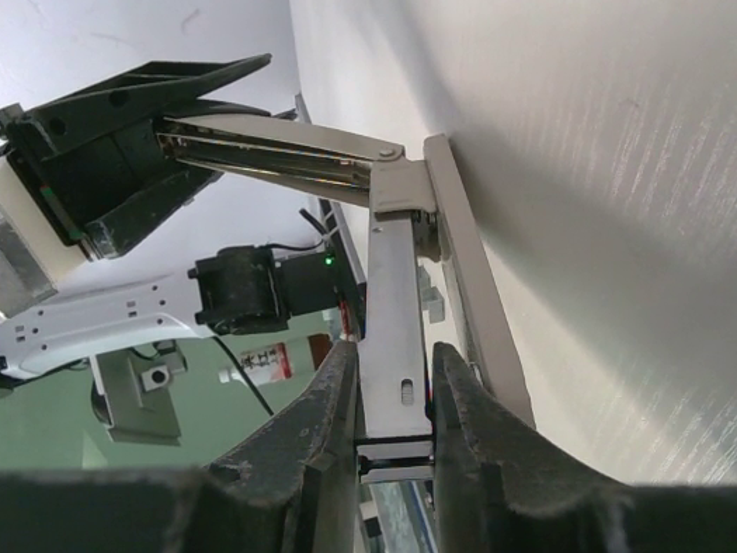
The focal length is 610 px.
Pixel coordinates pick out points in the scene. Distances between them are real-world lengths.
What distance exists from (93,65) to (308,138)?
0.59 m

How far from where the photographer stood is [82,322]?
59.6 centimetres

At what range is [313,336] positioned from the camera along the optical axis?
1195 millimetres

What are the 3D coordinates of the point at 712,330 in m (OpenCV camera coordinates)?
(0.062, 0.010, 0.104)

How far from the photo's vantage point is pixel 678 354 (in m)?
0.12

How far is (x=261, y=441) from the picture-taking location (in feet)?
0.29

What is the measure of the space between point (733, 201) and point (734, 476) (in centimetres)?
5.1

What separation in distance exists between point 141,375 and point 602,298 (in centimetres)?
111.3

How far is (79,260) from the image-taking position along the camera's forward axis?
29.6 centimetres

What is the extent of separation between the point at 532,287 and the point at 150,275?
893 mm

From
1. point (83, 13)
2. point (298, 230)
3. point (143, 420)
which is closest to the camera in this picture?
point (83, 13)

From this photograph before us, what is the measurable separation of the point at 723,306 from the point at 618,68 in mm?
51

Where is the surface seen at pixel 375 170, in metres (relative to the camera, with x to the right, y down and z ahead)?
(0.003, -0.040, 0.231)

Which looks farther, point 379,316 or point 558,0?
point 379,316

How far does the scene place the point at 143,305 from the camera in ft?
1.98

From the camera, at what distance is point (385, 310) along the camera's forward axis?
15.7cm

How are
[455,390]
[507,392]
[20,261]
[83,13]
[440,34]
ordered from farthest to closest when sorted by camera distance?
[83,13] → [20,261] → [440,34] → [507,392] → [455,390]

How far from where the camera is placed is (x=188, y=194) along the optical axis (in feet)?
1.06

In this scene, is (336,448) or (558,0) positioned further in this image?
(558,0)

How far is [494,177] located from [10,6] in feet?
2.30

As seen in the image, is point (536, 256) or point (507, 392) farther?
point (536, 256)

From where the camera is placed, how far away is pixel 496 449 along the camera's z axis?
0.08 metres

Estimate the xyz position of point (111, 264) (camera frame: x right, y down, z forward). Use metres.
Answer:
(-0.390, -0.018, 0.944)
